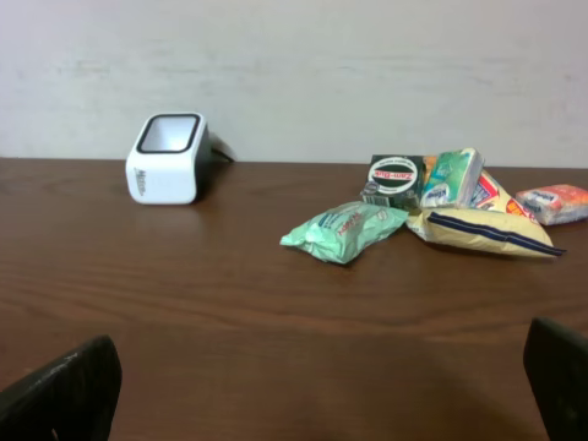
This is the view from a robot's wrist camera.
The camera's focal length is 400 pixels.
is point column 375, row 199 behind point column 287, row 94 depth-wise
no
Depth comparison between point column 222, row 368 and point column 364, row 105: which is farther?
point column 364, row 105
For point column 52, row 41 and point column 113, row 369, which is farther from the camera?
point column 52, row 41
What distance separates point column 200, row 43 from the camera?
21.7 in
